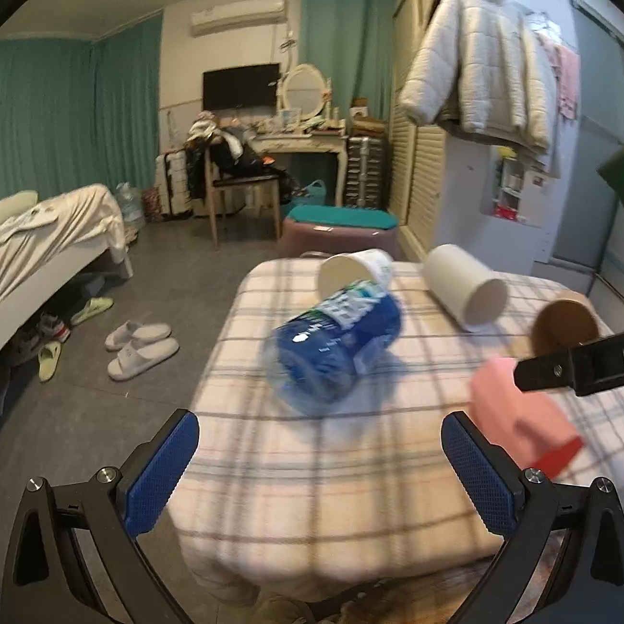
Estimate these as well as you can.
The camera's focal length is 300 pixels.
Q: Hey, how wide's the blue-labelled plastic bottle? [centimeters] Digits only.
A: 6
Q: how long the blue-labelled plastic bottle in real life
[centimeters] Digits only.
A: 12
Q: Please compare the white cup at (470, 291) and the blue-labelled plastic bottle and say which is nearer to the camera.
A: blue-labelled plastic bottle
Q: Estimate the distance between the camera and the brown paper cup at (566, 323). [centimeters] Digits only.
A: 25
